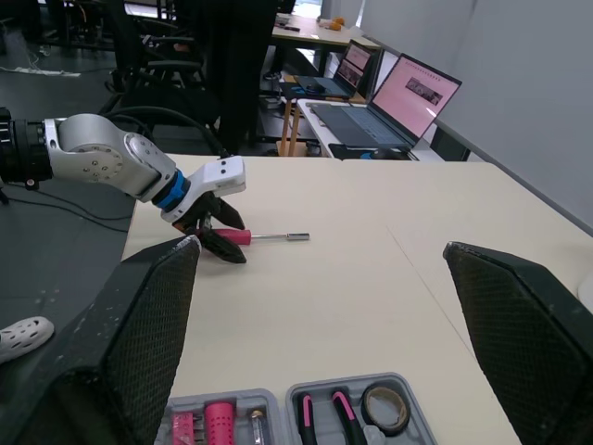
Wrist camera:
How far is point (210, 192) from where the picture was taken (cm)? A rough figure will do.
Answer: 45 cm from the camera.
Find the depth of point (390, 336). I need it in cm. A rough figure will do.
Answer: About 40 cm.
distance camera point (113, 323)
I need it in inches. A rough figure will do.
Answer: Maybe 2 in.
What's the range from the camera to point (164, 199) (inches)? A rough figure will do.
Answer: I'd say 17 in.
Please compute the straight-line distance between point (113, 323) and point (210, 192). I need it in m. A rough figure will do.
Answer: About 0.40 m, straight-line.
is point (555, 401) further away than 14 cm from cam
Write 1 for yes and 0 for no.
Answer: 0
